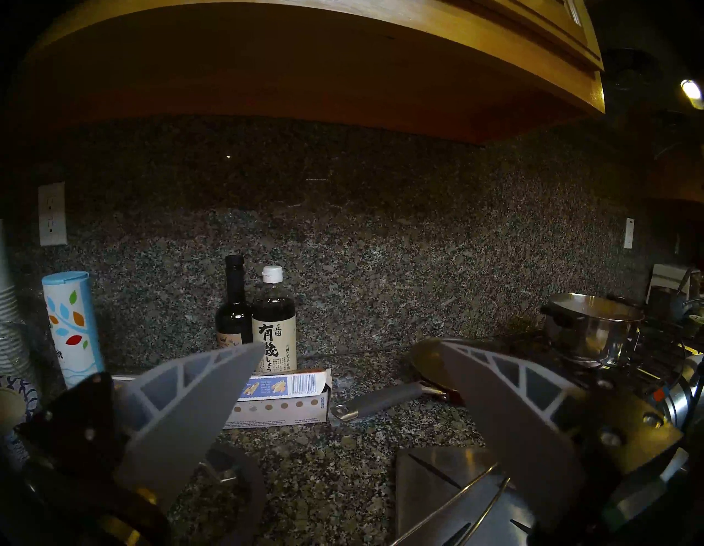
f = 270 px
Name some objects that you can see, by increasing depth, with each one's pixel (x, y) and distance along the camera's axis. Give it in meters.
- wooden cabinet: [467, 70], 0.286 m
- white cardboard box: [301, 396], 0.337 m
- soy sauce bottle: [273, 322], 0.390 m
- stainless steel pot: [595, 329], 0.408 m
- dark glass bottle: [233, 318], 0.411 m
- frying pan: [426, 357], 0.500 m

